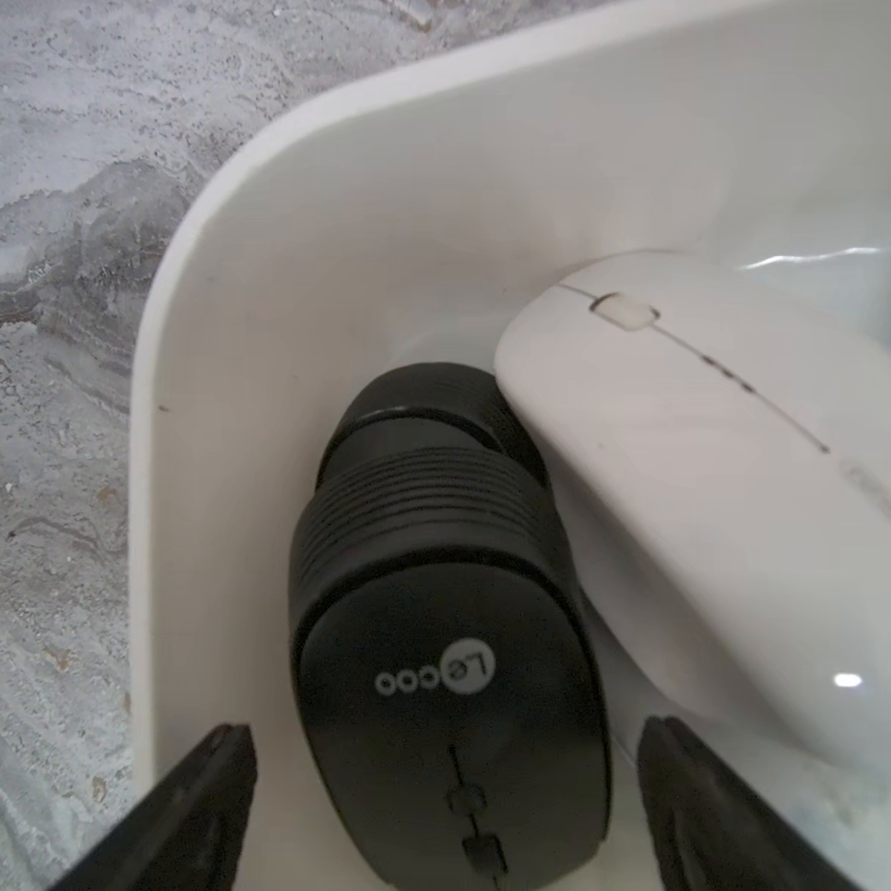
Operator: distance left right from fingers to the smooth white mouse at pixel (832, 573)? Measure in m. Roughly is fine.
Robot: Best guess: 0.06 m to the right.
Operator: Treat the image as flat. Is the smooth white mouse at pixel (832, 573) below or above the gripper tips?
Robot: In the image, the smooth white mouse at pixel (832, 573) is above the gripper tips.
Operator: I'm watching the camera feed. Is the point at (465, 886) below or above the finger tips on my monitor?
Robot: The point at (465, 886) appears below the finger tips in the image.
